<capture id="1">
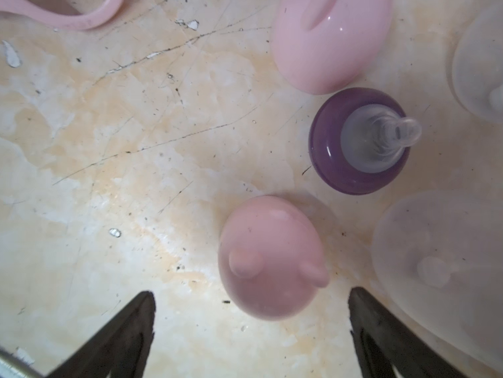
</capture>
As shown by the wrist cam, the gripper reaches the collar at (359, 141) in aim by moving up.
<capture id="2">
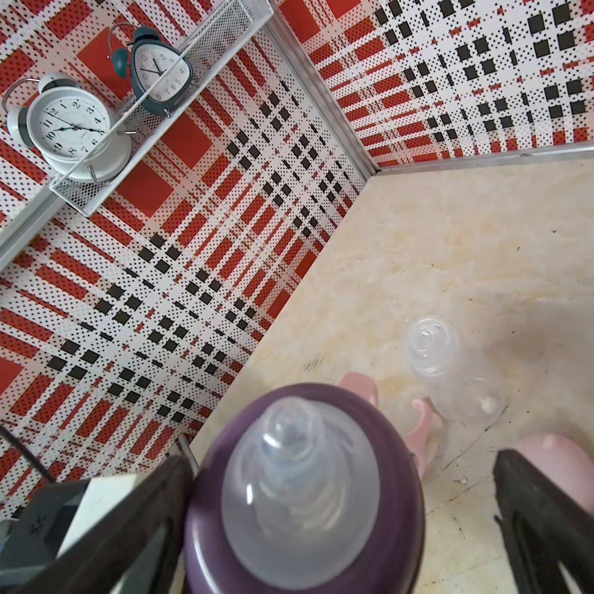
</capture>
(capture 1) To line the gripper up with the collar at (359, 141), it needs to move 0.067 metres right.
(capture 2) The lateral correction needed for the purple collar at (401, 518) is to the right.
